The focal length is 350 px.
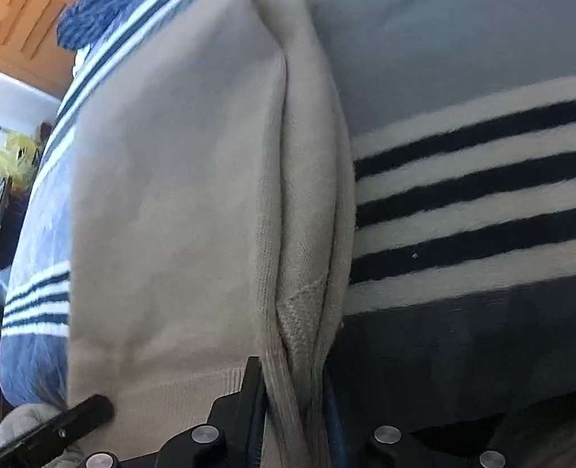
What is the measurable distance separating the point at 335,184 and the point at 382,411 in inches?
3.55

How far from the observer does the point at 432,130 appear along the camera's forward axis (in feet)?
0.460

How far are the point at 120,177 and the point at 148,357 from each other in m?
0.117

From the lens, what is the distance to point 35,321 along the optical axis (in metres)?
0.379

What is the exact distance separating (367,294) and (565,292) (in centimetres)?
8.0

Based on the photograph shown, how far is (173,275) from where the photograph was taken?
0.508 ft

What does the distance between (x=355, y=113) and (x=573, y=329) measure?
5.45 inches

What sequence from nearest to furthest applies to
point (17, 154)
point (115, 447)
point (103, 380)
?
point (115, 447)
point (103, 380)
point (17, 154)

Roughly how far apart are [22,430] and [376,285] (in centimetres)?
39.5

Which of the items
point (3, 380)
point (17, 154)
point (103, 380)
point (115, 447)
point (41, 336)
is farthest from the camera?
point (17, 154)

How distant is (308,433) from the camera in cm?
9.4

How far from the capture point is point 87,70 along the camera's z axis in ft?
2.466

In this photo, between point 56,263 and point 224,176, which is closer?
point 224,176

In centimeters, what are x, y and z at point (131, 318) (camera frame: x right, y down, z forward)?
(-8.1, 4.2, 16.3)

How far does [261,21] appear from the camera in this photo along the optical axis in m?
0.163

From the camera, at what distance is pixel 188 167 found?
0.558 ft

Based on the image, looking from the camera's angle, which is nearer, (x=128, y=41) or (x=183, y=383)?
(x=183, y=383)

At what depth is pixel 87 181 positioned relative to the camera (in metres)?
0.222

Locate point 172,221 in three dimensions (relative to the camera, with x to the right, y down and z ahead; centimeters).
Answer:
(-5.7, -0.7, 16.7)

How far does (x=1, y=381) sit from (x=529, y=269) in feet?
2.675

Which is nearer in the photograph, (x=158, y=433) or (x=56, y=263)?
(x=158, y=433)

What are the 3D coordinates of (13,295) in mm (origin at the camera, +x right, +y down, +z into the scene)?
(-548, 102, 527)

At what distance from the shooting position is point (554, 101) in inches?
4.30
